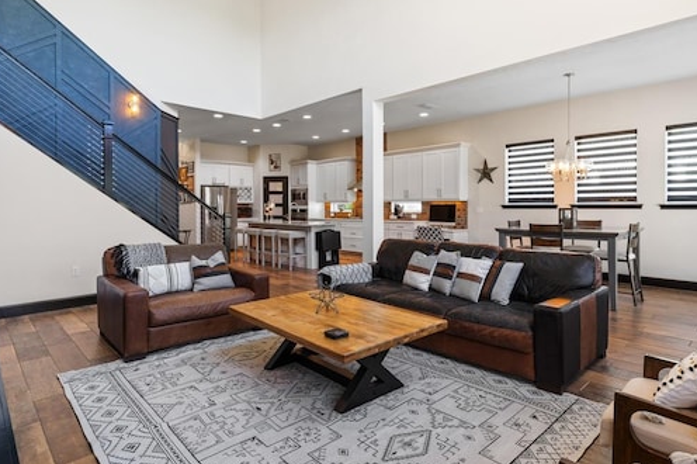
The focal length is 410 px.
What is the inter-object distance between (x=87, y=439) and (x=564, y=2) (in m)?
5.10

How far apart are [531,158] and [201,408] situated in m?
7.09

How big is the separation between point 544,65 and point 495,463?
4449mm

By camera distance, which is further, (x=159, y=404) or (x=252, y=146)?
(x=252, y=146)

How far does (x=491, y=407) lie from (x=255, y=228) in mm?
7082

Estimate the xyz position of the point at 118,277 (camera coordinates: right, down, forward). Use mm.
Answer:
(-2174, 424, 3888)

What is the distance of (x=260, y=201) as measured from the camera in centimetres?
1168

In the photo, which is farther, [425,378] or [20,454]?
[425,378]

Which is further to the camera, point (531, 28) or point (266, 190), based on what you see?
point (266, 190)

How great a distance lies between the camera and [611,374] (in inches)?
126

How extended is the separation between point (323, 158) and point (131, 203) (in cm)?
656

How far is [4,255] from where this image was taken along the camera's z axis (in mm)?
4712

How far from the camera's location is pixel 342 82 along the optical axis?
601cm

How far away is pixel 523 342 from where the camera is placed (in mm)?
2952

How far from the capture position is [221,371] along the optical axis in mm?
3212

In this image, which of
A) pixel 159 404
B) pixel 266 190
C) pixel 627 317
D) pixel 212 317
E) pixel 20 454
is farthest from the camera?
pixel 266 190

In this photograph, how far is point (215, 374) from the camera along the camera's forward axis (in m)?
3.16

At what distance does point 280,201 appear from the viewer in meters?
11.8

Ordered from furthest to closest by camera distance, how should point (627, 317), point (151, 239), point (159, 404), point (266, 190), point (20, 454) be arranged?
point (266, 190), point (151, 239), point (627, 317), point (159, 404), point (20, 454)

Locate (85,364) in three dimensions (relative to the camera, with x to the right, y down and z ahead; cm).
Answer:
(-215, 107, 339)

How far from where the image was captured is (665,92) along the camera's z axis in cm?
608

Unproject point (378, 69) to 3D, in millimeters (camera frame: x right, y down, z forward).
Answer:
(411, -2230, 5502)

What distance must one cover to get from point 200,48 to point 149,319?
520 centimetres
